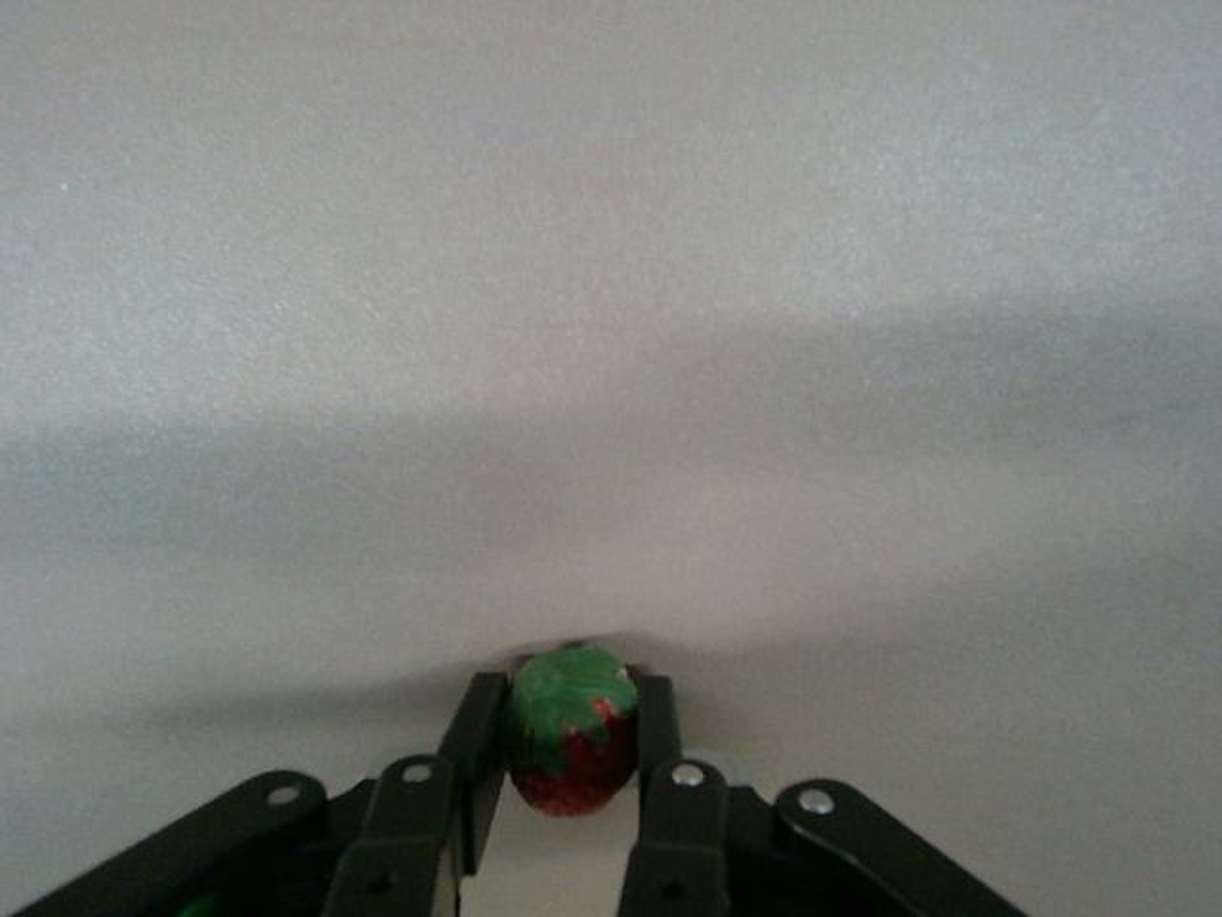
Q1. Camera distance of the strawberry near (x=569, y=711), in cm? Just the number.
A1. 14.1

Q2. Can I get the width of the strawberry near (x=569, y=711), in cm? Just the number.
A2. 2.6

